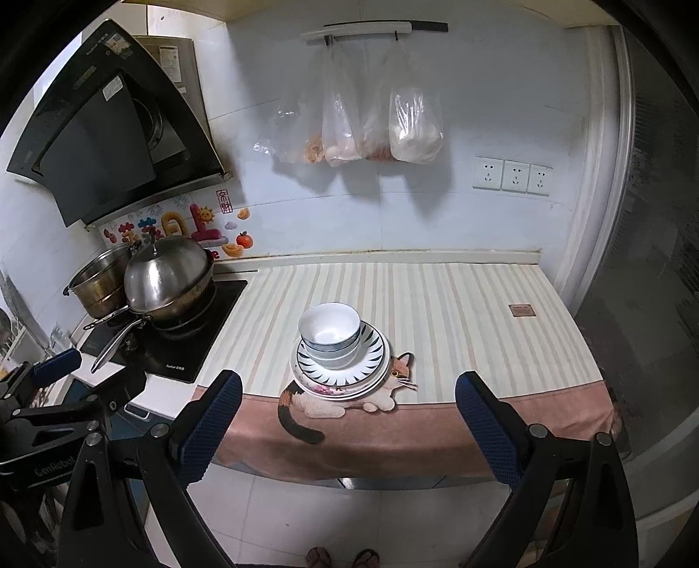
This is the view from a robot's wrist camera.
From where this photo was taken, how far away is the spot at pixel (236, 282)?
0.834 metres
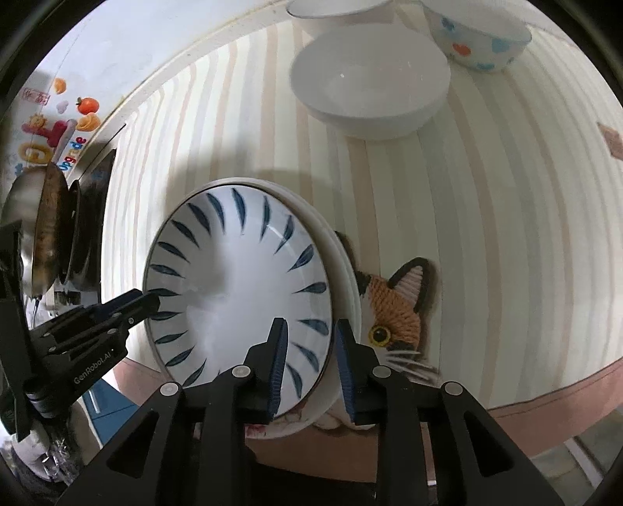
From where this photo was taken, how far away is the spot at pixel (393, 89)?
0.168 metres
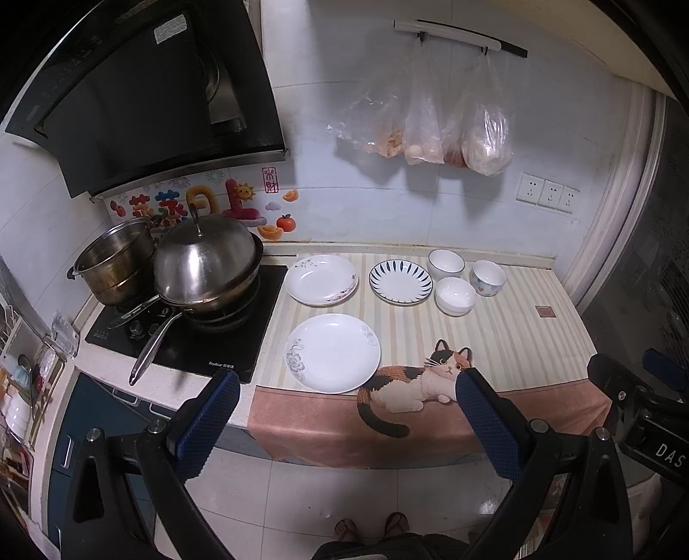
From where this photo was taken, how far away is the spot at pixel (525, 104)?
0.439 metres
